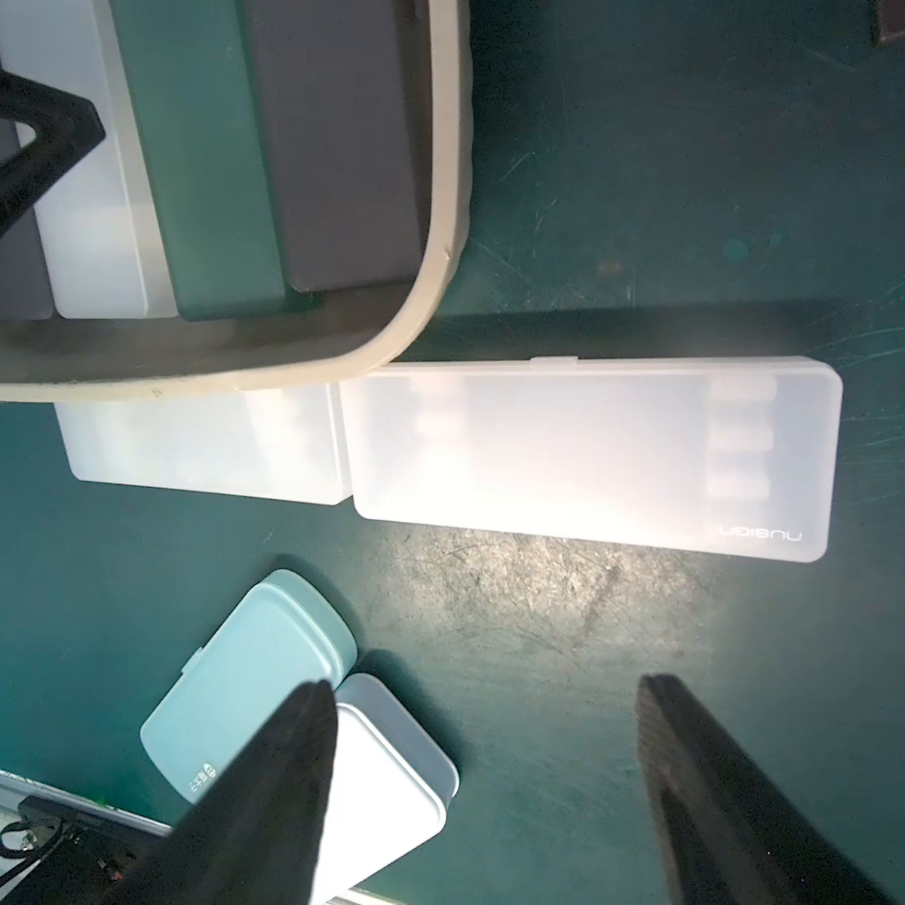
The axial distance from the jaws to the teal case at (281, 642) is 15.1 cm.
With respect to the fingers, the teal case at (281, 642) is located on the left.
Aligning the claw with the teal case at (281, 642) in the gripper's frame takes 11.6 cm to the left and 14.3 cm down.
